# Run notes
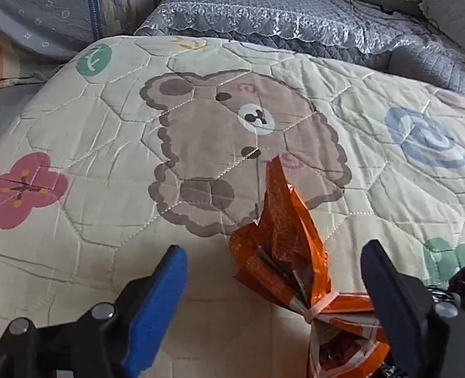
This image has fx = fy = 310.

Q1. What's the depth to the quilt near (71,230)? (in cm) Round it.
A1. 21

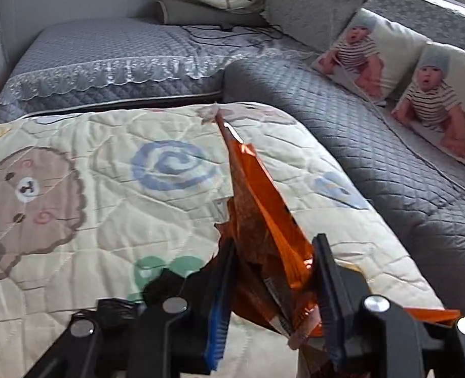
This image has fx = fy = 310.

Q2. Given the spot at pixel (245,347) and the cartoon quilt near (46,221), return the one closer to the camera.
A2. spot at pixel (245,347)

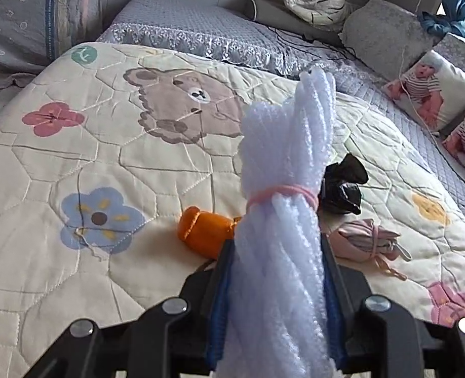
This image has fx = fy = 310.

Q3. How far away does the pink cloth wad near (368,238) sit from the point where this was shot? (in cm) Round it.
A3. 29

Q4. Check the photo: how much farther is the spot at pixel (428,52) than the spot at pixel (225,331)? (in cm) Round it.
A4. 121

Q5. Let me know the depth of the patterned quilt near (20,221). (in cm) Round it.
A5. 23

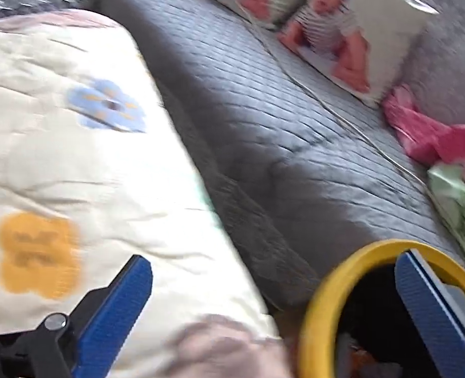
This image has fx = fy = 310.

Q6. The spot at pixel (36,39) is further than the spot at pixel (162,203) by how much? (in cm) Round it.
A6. 7

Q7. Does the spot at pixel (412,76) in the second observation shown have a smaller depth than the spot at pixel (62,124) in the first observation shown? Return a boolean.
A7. False

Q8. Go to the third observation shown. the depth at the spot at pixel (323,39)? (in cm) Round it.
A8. 191

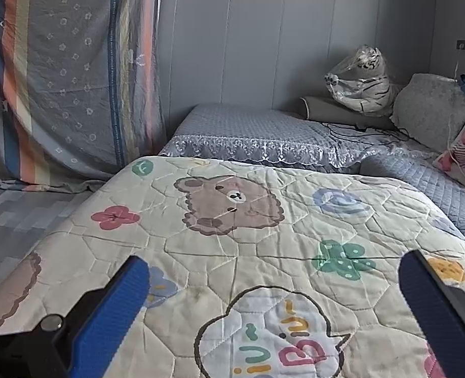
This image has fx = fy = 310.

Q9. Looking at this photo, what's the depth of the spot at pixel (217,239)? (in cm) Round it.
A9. 47

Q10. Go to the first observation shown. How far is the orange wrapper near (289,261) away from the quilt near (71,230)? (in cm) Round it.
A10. 16

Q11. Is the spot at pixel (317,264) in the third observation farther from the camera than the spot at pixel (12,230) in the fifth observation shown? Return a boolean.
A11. False

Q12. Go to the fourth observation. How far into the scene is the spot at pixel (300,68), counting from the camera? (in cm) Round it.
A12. 79

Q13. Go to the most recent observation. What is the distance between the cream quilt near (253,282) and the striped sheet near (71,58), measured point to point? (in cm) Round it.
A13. 189

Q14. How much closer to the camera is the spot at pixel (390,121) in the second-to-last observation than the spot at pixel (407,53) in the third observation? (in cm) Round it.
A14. 74

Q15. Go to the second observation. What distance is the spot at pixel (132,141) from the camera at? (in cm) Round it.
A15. 45

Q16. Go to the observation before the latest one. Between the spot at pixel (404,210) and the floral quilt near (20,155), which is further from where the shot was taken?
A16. spot at pixel (404,210)

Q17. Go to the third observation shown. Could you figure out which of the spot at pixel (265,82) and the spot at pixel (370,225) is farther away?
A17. spot at pixel (265,82)

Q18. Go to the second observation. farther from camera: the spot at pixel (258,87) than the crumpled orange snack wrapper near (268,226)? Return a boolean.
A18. True

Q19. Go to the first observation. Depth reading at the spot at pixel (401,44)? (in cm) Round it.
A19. 103

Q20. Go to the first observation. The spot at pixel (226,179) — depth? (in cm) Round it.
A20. 25

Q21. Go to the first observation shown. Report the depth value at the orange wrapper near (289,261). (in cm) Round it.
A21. 15

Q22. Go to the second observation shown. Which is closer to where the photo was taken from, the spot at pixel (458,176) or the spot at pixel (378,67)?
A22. spot at pixel (458,176)

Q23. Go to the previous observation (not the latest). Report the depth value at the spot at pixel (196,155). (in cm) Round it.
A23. 62

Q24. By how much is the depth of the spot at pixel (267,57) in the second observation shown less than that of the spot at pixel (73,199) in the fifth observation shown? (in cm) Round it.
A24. 51

